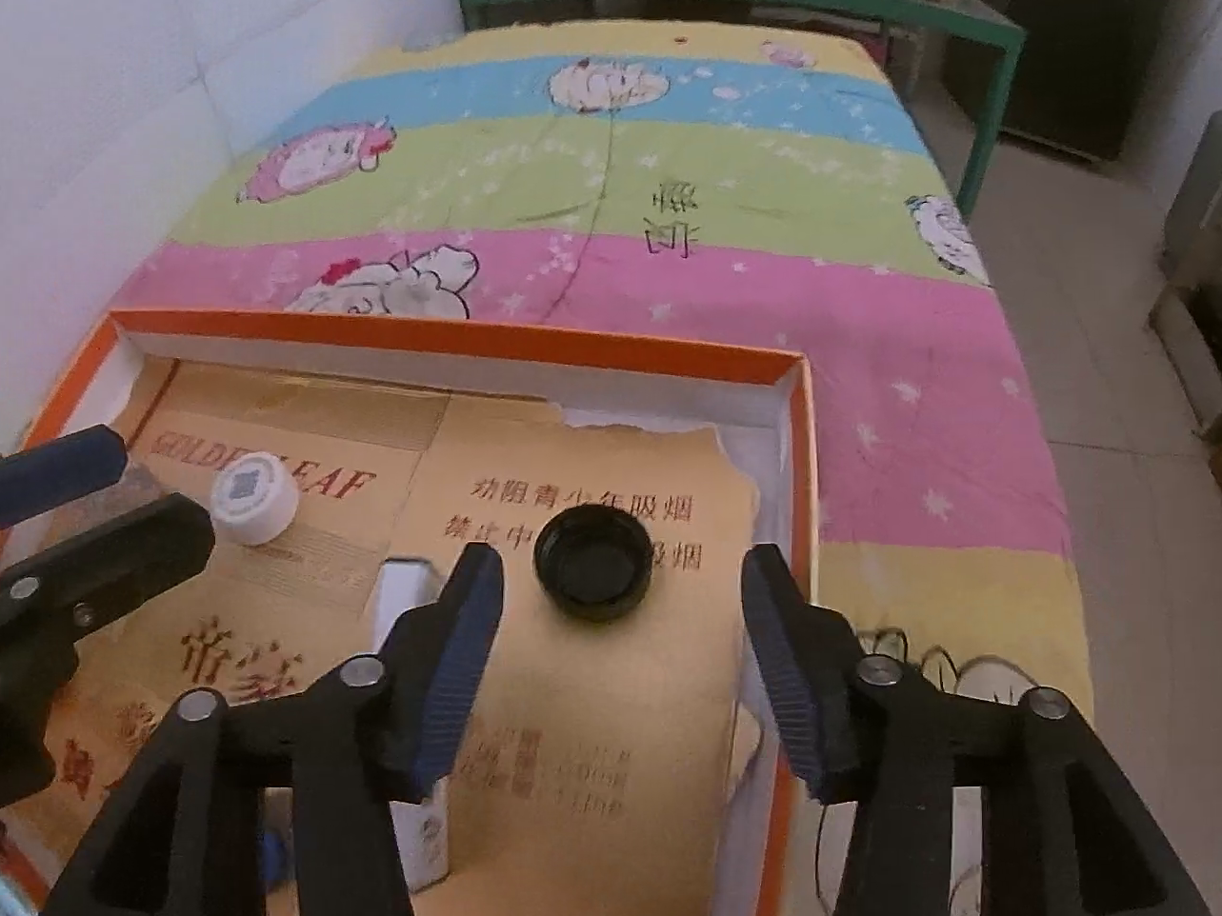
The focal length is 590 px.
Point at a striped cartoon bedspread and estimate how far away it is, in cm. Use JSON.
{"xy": [637, 210], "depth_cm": 26.2}
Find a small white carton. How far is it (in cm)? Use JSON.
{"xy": [423, 842], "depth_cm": 9.5}
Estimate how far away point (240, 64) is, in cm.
34.5
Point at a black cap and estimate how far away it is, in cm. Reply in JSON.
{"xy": [592, 569], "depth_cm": 14.4}
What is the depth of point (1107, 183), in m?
1.337
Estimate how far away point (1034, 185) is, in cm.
128.1
